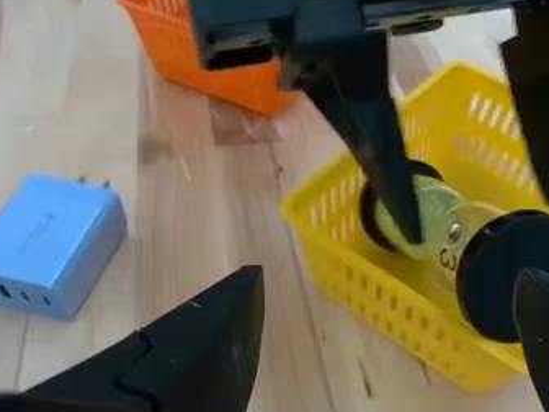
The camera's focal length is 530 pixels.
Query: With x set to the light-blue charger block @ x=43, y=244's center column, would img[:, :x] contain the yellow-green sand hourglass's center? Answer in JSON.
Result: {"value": "no"}
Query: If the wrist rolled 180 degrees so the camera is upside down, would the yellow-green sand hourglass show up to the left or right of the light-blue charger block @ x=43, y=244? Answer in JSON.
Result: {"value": "left"}
